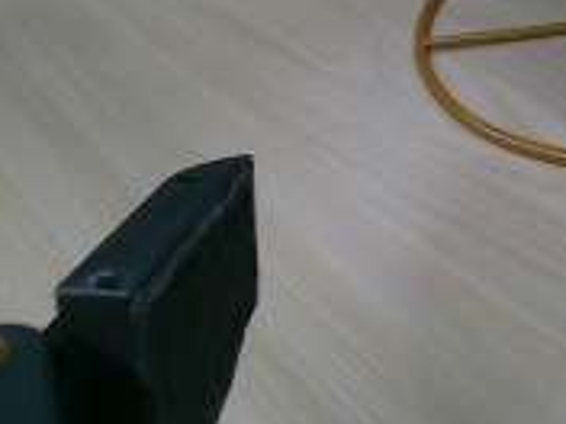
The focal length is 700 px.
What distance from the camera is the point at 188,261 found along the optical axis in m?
0.079

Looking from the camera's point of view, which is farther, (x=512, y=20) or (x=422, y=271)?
(x=512, y=20)

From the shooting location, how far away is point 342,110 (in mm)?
268

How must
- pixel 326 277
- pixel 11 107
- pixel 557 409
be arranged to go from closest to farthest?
pixel 557 409 < pixel 326 277 < pixel 11 107

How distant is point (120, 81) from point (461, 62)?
0.148m

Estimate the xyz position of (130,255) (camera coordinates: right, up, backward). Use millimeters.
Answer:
(-15, -4, -76)

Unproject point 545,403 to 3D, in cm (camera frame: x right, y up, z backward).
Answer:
(6.8, -5.0, -17.6)

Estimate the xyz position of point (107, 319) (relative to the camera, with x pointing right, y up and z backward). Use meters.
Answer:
(-0.016, -0.010, -0.070)

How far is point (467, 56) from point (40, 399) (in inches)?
9.43

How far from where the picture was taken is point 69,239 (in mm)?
264

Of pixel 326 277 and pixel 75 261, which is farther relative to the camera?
pixel 75 261

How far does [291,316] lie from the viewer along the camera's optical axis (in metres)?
0.216

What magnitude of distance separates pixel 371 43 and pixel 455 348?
147mm

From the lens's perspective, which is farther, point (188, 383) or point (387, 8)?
point (387, 8)

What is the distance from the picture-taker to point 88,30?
1.157ft

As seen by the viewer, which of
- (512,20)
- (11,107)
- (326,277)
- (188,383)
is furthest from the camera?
(11,107)

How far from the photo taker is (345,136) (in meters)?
0.259

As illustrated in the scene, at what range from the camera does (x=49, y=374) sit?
0.220 feet

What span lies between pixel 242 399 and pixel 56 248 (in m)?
0.097

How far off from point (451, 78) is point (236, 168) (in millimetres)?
186

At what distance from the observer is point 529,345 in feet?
0.614

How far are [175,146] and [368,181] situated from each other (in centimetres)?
8.2

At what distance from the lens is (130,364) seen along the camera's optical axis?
0.234 ft
